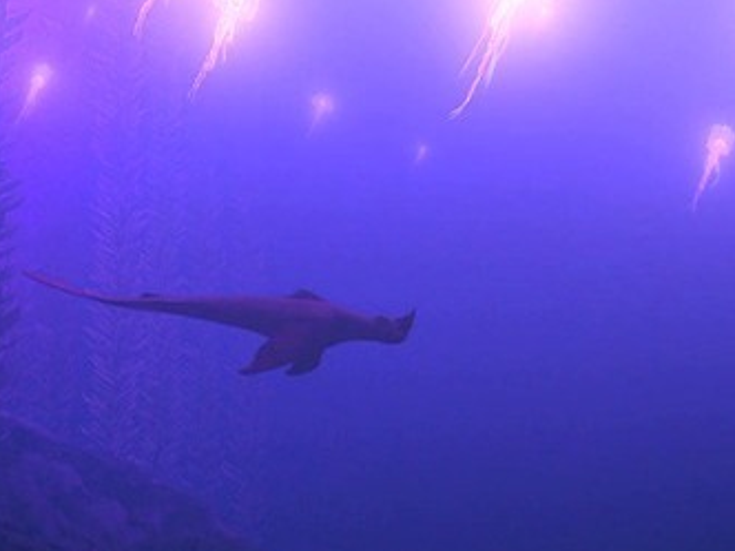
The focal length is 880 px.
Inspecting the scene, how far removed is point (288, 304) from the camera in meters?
4.37

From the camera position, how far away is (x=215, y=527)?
8.06 m

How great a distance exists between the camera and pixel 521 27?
32809 mm

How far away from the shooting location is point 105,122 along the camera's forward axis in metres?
13.4

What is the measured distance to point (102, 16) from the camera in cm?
1288

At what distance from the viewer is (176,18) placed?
89.5 ft

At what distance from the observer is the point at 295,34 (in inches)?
1288
